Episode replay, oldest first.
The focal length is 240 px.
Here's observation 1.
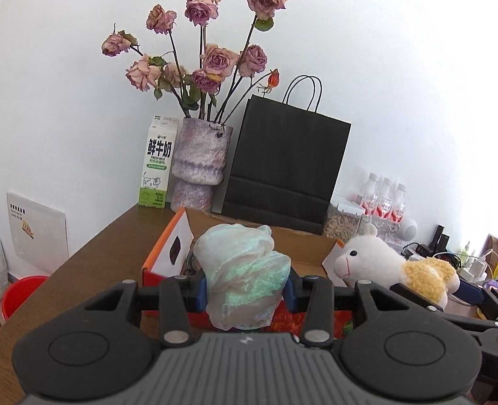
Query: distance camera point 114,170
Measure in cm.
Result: 64.5 centimeters
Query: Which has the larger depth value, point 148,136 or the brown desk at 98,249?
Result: point 148,136
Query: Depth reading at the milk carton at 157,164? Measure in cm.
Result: 54.7 centimeters
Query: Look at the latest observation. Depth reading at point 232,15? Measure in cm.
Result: 52.8 centimeters
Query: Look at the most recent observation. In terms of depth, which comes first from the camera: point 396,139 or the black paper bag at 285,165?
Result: the black paper bag at 285,165
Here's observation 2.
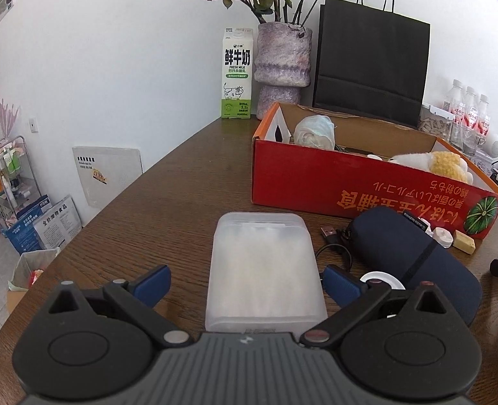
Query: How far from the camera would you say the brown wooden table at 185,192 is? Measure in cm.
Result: 26.2 centimeters
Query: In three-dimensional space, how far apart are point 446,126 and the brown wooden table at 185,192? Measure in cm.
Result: 58.5 centimeters
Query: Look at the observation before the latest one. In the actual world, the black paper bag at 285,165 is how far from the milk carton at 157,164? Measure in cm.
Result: 30.4 centimeters
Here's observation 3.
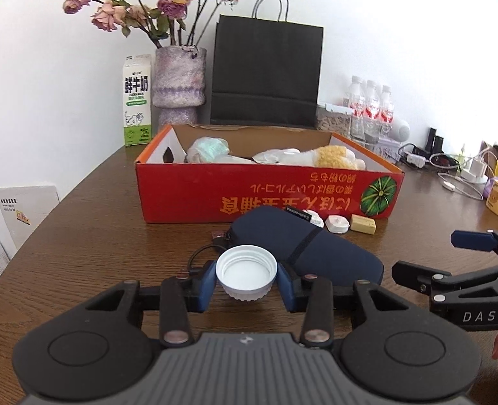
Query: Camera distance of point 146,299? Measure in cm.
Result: 8.7 centimeters
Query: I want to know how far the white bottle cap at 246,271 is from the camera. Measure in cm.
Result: 13.9 centimeters
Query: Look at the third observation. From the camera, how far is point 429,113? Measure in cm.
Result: 66.6 centimeters
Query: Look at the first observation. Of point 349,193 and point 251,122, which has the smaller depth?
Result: point 251,122
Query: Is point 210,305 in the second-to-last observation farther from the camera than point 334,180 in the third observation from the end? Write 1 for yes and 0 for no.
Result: 0
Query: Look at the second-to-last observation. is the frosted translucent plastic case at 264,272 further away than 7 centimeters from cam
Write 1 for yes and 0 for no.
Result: 1
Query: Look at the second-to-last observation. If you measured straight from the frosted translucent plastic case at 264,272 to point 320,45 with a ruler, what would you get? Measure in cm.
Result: 48.8 centimeters
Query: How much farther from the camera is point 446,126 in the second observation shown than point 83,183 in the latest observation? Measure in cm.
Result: 7.7 centimeters
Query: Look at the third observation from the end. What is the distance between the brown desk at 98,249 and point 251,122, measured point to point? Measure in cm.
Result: 40.6 centimeters
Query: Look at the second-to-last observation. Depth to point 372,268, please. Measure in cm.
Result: 16.4 centimeters
